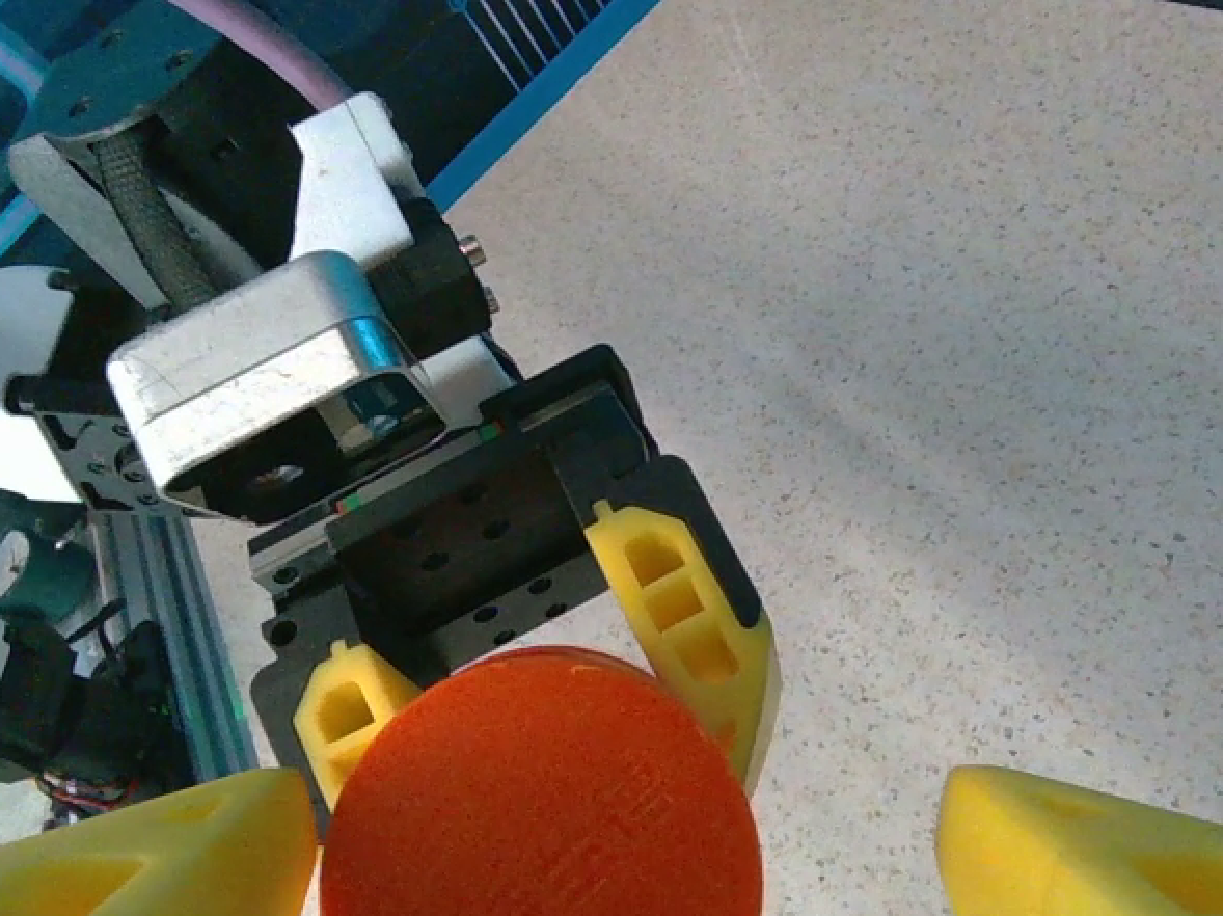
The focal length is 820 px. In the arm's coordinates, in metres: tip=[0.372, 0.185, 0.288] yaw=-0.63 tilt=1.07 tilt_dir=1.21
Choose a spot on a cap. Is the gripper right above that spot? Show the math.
Cap: at (542, 829)
Going straight down, the gripper lands at: (623, 808)
Error right in the picture ≈ -0.007 m
Error up in the picture ≈ -0.002 m
Picture right, in the arm's axes = (cos(yaw), sin(yaw)) = (cos(-0.63), sin(-0.63)) = (0.808, -0.589)
Picture up, in the arm's axes = (-sin(yaw), cos(yaw)) = (0.589, 0.808)
Move = error right * picture right + error up * picture up = -0.007 * (0.808, -0.589) + (-0.002) * (0.589, 0.808) = (-0.007, 0.003) m
Target = tip + move = (0.372, 0.185) + (-0.007, 0.003) = (0.365, 0.188) m
Distance to move = sqrt((-0.007)^2 + 0.003^2) = 0.008 m
Lined up (within 0.02 m)? 0.008 < 0.02, so yes
